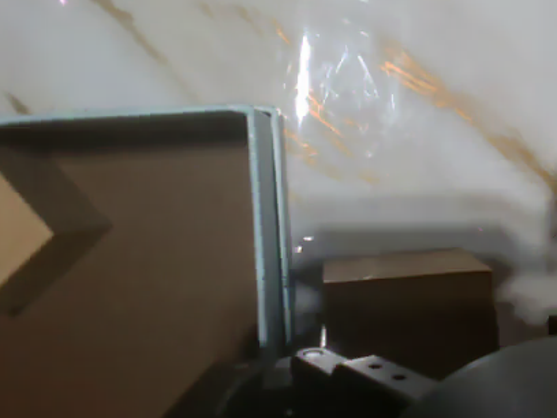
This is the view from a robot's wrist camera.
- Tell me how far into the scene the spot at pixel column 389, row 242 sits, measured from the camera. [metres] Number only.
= 0.305
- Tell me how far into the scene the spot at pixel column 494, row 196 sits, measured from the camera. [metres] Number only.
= 0.299
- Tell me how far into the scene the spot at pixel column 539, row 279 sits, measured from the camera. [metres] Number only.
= 0.297
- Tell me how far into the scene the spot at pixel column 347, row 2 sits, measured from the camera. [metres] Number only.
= 0.305
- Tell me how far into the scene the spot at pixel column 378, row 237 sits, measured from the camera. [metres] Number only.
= 0.305
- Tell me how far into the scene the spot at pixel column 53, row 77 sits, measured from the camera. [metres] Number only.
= 0.324
